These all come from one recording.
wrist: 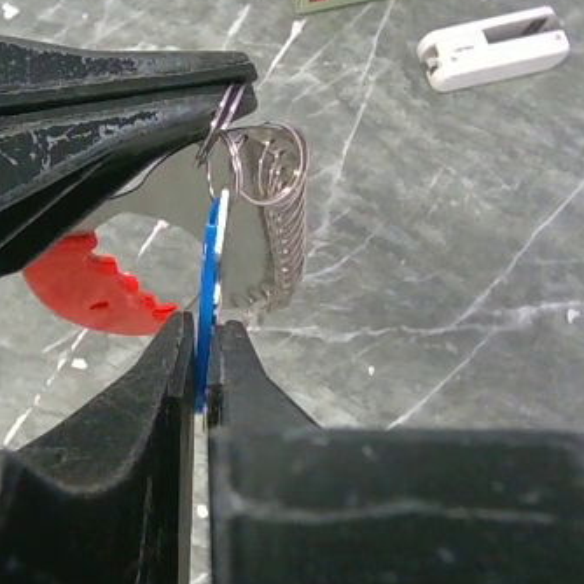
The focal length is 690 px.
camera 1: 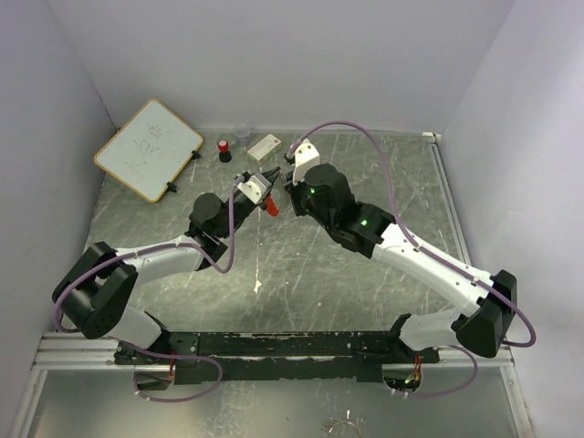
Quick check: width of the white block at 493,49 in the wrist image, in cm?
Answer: 4 centimetres
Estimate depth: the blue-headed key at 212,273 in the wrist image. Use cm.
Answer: 15 centimetres
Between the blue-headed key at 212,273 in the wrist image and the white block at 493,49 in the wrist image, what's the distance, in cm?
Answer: 40 centimetres
